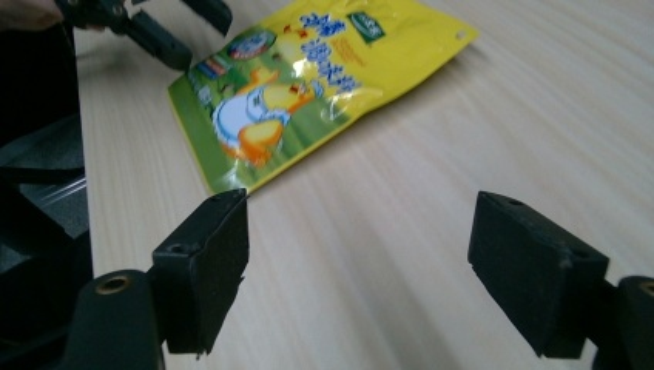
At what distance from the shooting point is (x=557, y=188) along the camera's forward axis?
0.179 m

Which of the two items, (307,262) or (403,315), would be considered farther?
(307,262)

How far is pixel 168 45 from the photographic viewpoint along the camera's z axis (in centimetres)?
22.2

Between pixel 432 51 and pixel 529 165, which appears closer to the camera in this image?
pixel 529 165

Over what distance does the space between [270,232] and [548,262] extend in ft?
0.508

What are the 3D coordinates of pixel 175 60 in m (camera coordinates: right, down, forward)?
(-0.104, -0.085, 0.230)

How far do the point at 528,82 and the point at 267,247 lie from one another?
0.197 meters

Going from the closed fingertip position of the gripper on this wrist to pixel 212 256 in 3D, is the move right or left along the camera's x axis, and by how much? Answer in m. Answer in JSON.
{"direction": "left", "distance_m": 0.034}

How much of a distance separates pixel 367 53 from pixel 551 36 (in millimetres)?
128

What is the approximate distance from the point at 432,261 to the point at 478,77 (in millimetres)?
135

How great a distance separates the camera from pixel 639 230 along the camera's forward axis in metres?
0.161

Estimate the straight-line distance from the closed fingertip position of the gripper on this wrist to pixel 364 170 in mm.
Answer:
100

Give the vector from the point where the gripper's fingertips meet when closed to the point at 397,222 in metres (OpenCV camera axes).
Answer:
(0.031, 0.015, 0.076)

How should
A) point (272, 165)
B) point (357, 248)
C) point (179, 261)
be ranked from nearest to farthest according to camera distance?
point (179, 261), point (357, 248), point (272, 165)

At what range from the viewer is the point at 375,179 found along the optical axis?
0.674 feet

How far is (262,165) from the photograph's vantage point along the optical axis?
21.2 cm

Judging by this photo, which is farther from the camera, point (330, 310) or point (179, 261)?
point (330, 310)

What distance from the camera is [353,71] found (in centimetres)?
23.6

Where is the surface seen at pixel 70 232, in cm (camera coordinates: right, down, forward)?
(-80.7, 14.9, 104.7)

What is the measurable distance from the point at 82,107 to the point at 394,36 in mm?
282

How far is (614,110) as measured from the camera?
196 mm

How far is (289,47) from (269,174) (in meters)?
0.104

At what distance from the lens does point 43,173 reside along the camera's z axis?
1096 mm

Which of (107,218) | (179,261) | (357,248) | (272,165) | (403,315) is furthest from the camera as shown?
(107,218)

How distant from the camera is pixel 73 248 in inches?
13.55

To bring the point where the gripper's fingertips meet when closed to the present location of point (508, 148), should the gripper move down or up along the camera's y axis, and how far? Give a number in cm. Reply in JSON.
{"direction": "up", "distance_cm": 2.8}

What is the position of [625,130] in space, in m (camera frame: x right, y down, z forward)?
(0.169, -0.031, 0.188)
